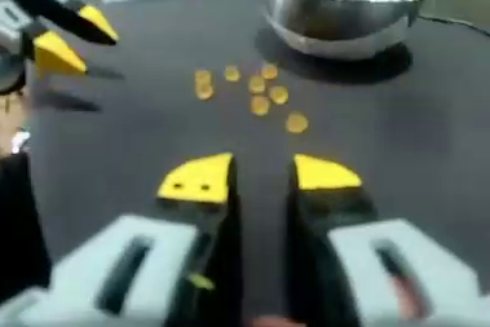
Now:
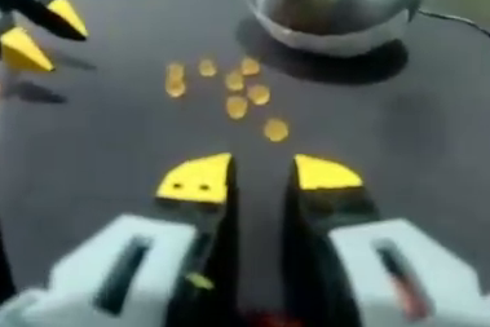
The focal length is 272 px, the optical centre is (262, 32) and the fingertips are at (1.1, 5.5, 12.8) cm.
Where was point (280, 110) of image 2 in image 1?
[298, 108]
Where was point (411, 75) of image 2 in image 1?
[415, 76]
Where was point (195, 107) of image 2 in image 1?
[223, 107]
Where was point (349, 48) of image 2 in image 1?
[356, 52]
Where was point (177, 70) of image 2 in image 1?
[205, 75]
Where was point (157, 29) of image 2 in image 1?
[179, 40]
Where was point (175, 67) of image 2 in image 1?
[202, 73]
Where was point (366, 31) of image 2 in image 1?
[371, 36]
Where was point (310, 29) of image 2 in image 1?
[322, 35]
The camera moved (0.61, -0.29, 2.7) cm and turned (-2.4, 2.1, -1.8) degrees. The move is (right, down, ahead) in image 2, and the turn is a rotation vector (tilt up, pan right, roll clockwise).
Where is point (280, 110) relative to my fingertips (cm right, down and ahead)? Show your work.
In image 1: (298, 108)
Lens distortion: too large to triangulate
Depth by eye ~ 19.9 cm
Right of the camera ~ 1.4 cm
Down from the camera ~ 5.9 cm
From the fingertips = (right, down, depth) - fingertips = (1.4, 5.9, 19.9) - (1.1, 5.5, 12.8) = (0.3, 0.4, 7.1) cm
If I closed now, would that point be between the fingertips? no
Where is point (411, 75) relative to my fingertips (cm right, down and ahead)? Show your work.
In image 1: (415, 76)
Lens distortion: too large to triangulate
Depth by eye ~ 25.4 cm
Right of the camera ~ 15.8 cm
Down from the camera ~ 4.6 cm
From the fingertips = (right, down, depth) - fingertips = (15.8, 4.6, 25.4) - (1.1, 5.5, 12.8) = (14.7, -0.9, 12.6) cm
If I closed now, would that point be between the fingertips? no
